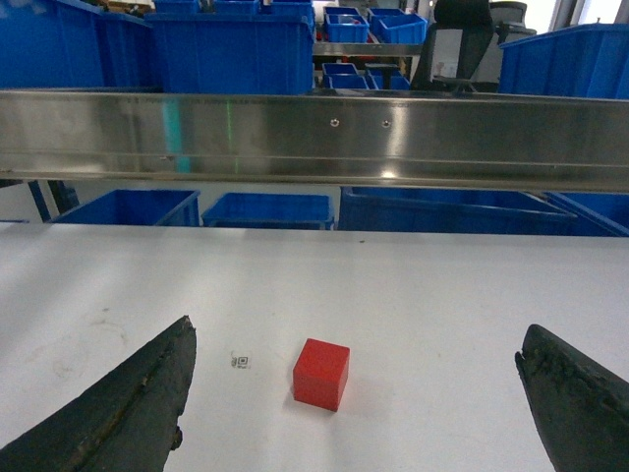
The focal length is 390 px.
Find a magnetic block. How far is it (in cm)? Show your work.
Position in the image: (321, 374)
Edge pixels: (311, 404), (329, 342)
Apparent size = sqrt((329 - 311)**2 + (404 - 342)**2) = 65 px
Real size ~ 4.8 cm
Depth = focal length * real size / apparent size = 390 * 4.8 / 65 = 28.8 cm
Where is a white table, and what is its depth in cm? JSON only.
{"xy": [442, 296], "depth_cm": 42.3}
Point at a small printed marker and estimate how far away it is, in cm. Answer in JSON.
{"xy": [238, 361], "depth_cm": 33.8}
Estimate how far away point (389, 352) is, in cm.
35.0
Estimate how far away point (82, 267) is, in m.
0.464
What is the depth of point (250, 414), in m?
0.295
